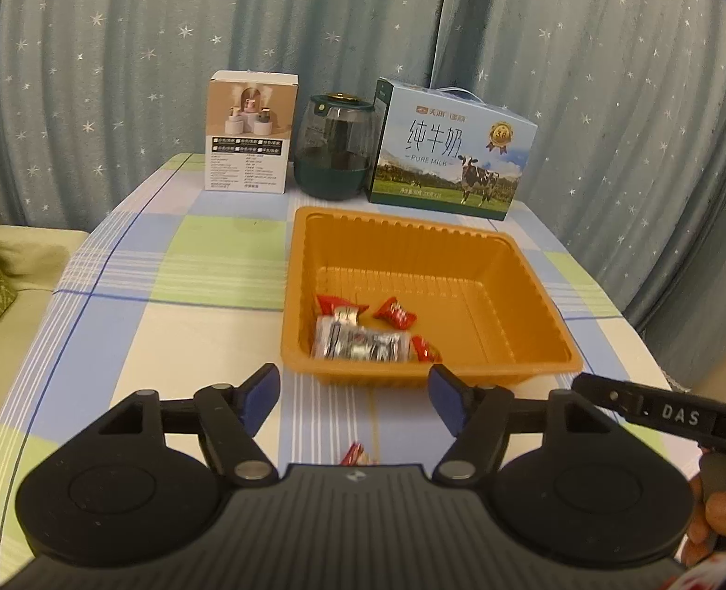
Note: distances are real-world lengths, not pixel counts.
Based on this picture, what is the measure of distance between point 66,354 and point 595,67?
1.11 meters

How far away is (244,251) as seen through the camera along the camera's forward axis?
0.41 m

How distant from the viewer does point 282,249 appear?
16.70 inches

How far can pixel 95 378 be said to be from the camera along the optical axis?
233 mm

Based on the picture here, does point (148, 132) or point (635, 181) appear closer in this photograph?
point (148, 132)

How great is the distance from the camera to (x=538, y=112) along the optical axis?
660 mm

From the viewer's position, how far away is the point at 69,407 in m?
0.20

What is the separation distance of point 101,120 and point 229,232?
54.3cm

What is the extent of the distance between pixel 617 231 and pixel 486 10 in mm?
855

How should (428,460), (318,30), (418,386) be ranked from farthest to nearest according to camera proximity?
1. (318,30)
2. (418,386)
3. (428,460)

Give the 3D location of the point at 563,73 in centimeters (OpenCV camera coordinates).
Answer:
(48.3, -52.2, 60.1)

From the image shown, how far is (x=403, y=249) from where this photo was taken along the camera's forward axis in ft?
1.33

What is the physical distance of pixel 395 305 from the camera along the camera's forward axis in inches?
13.94

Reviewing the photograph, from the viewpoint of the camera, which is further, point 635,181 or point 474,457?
point 635,181

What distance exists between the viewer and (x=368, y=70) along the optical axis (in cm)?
58.5

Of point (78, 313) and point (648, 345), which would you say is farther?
point (648, 345)

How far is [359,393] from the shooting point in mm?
293

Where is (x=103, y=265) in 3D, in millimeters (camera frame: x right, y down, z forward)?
(-308, -32, 329)

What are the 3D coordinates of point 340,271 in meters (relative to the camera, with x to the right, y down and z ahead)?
(-0.026, -0.027, 0.405)

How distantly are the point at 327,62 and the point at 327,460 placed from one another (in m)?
0.74

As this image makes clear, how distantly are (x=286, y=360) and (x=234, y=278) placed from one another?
0.18 metres

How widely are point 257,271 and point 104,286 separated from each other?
0.18 meters

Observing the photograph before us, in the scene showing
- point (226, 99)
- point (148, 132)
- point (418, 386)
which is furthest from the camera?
point (148, 132)
